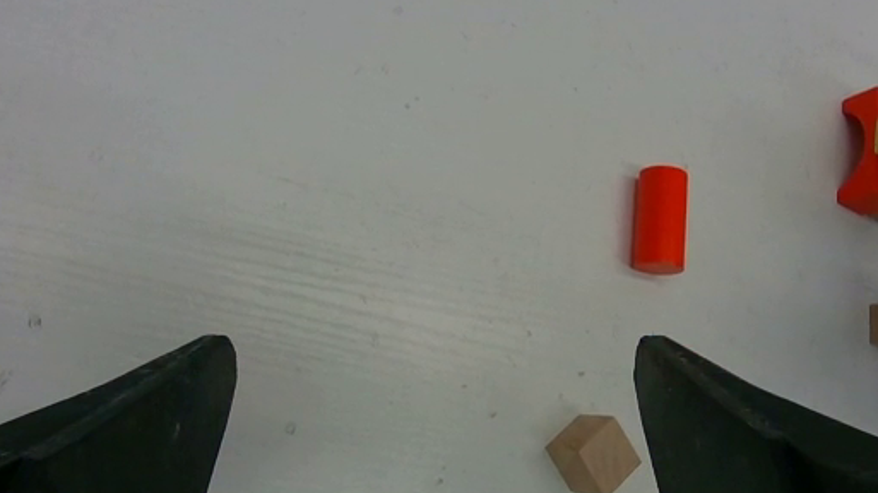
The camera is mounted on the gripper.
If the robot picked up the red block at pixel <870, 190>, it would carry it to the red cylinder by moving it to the left in the frame.
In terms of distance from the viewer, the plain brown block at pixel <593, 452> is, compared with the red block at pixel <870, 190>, closer.
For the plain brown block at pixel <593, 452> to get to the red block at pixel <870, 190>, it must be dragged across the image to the right.
